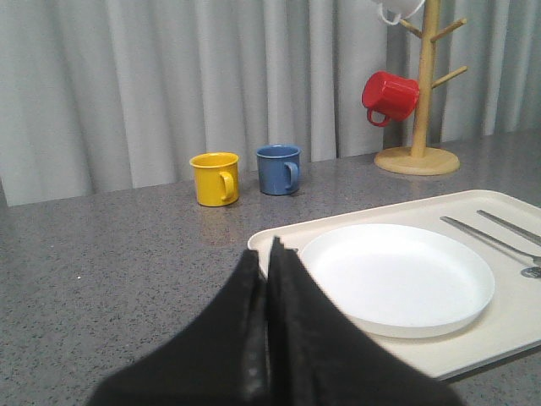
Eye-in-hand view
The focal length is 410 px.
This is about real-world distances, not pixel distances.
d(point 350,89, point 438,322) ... 22.2 inches
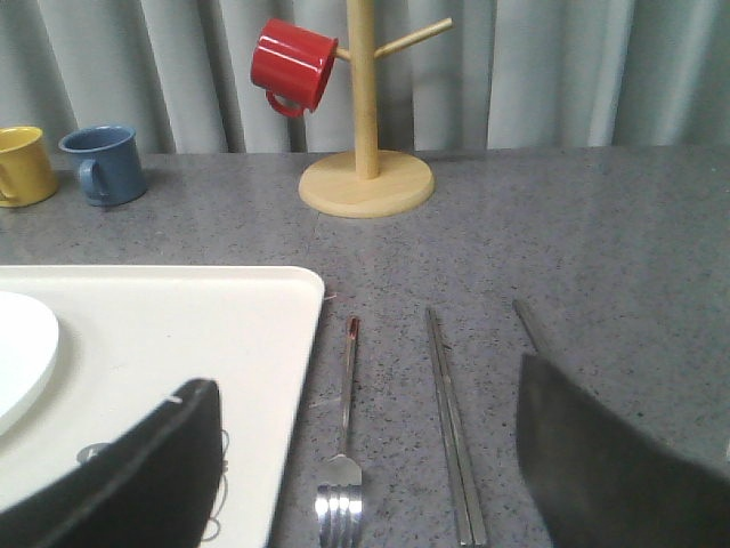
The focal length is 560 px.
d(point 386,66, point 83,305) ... 16.8 inches
